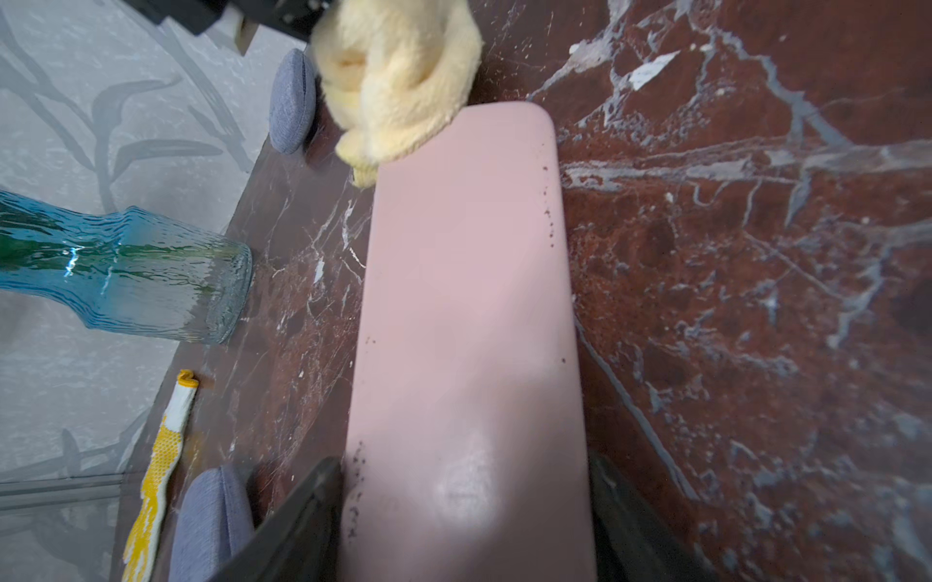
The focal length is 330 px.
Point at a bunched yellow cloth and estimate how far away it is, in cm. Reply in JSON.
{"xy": [397, 75], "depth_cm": 12.3}
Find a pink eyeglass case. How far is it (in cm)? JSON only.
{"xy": [468, 327], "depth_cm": 9.6}
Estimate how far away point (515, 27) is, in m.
0.187
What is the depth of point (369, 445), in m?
0.090
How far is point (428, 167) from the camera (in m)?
0.124
